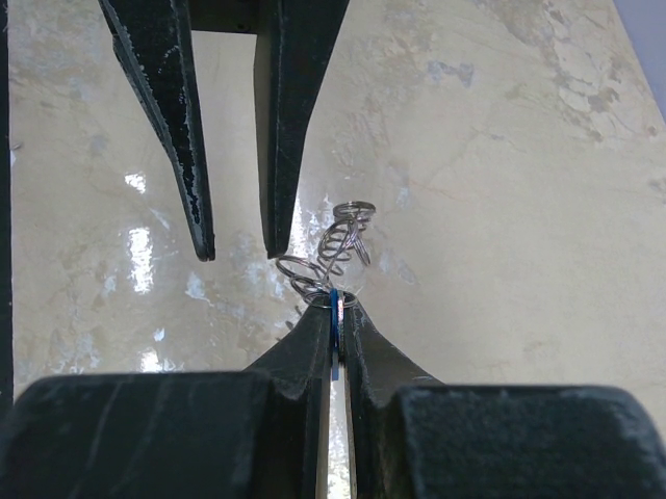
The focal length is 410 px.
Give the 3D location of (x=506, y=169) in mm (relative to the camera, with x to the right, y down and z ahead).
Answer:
(176, -92, 435)

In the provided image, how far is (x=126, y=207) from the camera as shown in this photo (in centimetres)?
35.7

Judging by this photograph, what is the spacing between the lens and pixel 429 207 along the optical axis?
1.337ft

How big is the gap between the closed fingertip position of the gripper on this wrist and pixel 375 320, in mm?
225

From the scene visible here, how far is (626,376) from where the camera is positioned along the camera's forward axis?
39.5 cm

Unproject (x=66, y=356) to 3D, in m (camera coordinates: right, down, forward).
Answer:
(-0.217, 0.079, 0.319)

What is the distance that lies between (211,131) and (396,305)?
0.240m

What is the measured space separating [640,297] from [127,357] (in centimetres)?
49.5

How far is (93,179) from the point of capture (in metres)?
0.359

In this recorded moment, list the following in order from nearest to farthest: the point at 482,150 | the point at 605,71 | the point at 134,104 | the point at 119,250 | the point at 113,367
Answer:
the point at 113,367, the point at 119,250, the point at 134,104, the point at 482,150, the point at 605,71

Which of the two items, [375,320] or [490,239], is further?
[490,239]

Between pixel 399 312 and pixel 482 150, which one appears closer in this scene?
pixel 399 312

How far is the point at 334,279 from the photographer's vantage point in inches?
14.69

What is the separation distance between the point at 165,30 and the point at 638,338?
0.485 m

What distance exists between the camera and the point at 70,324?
0.326m

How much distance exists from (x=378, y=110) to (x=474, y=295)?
212 millimetres

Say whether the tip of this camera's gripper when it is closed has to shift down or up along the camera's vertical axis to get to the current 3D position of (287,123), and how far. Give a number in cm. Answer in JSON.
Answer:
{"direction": "up", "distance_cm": 5.3}

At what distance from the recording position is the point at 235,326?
13.65 inches

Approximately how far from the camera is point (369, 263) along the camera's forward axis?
15.02 inches

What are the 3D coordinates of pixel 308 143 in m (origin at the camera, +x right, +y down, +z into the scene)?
(-0.032, -0.110, 0.403)

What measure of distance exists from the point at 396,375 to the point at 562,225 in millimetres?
420

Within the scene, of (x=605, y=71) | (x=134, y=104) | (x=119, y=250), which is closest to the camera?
(x=119, y=250)

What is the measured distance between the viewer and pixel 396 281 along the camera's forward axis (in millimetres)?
382

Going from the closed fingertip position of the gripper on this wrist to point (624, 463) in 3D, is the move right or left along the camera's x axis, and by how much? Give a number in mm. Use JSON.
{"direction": "right", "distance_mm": 22}

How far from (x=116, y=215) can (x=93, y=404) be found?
369 millimetres

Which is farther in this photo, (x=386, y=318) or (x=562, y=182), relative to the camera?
(x=562, y=182)

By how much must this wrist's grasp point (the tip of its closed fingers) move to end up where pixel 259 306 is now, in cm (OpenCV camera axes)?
(-6.9, 2.6, 20.5)
